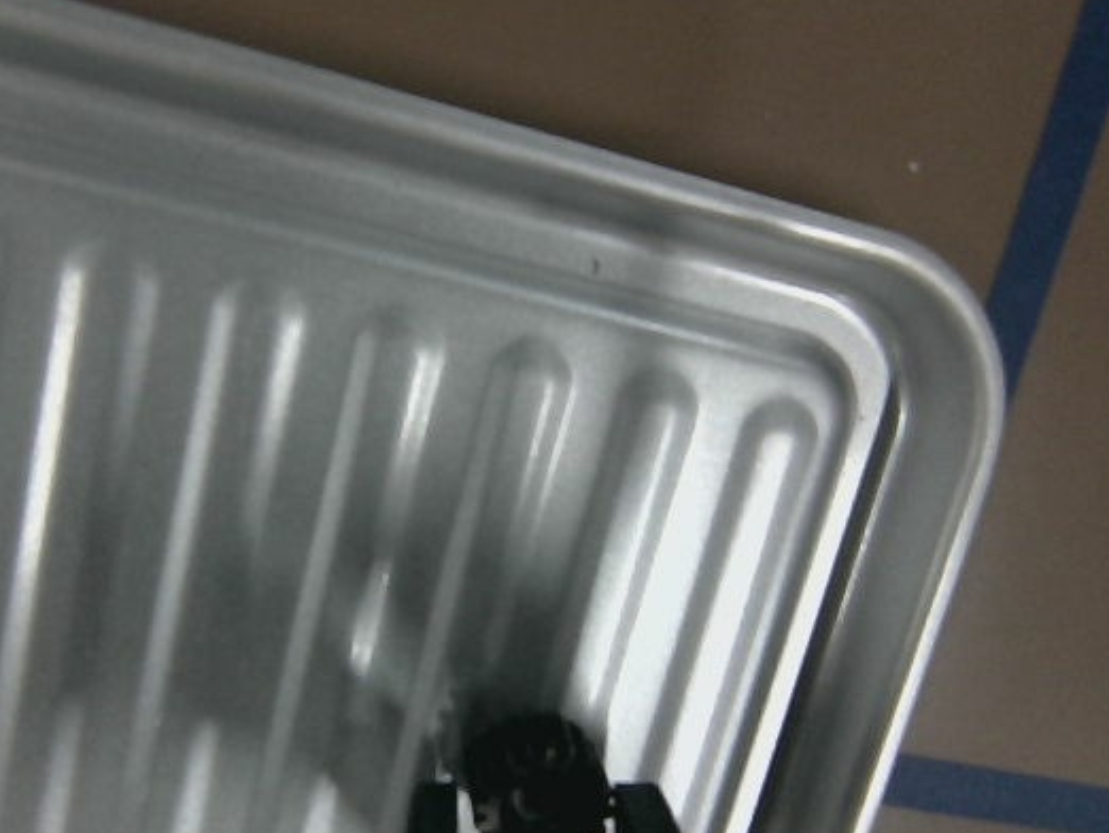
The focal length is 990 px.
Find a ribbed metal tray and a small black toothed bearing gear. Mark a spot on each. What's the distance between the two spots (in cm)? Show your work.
Ribbed metal tray: at (253, 409), depth ≈ 14.2 cm
Small black toothed bearing gear: at (536, 780), depth ≈ 14.8 cm
Offset across the image ≈ 6.9 cm
Depth offset = 14.8 - 14.2 = 0.6 cm
Distance = √(offset across the image² + depth offset²) = √(6.9² + 0.6²) = 6.9 cm
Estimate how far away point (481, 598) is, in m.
0.154
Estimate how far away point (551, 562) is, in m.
0.154
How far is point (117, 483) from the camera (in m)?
0.142
